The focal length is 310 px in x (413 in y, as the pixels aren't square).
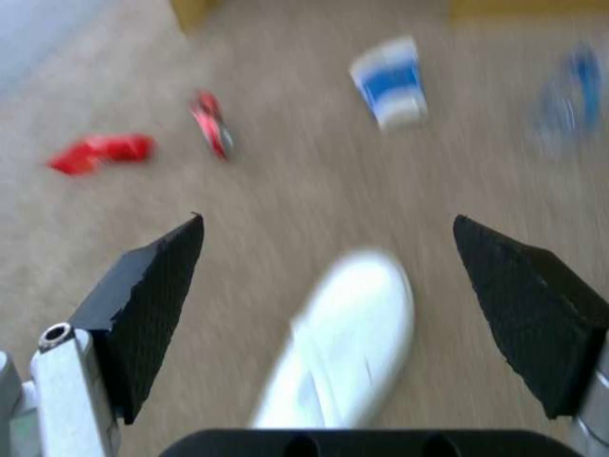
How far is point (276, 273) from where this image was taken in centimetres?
35.8

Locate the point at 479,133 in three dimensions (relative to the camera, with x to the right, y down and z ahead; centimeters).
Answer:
(21.6, -8.7, 37.1)

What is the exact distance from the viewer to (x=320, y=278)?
0.339 metres

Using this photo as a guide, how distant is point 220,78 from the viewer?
0.584 meters

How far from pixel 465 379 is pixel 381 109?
0.276 m

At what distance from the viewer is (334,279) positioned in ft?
1.011

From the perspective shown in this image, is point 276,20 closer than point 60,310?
No

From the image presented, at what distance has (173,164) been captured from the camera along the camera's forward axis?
50.1 centimetres

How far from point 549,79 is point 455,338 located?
0.965ft

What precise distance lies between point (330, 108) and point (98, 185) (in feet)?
1.367

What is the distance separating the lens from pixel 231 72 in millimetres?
583

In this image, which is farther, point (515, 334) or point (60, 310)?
point (60, 310)

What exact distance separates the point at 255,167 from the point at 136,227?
193 mm

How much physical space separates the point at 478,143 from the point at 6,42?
4.828 feet

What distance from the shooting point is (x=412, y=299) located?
302 mm

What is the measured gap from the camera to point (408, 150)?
38.8 centimetres

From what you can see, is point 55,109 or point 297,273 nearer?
point 297,273

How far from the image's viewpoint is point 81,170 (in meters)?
0.562

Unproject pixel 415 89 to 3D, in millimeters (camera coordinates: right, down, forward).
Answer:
(155, -144, 422)

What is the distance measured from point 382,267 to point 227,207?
228 mm

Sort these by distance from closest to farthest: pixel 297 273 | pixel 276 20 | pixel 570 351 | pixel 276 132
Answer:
pixel 570 351
pixel 297 273
pixel 276 132
pixel 276 20

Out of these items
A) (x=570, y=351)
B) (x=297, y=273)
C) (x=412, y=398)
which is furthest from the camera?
(x=297, y=273)

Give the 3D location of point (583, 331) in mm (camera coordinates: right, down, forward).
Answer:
(63, 18, 67)
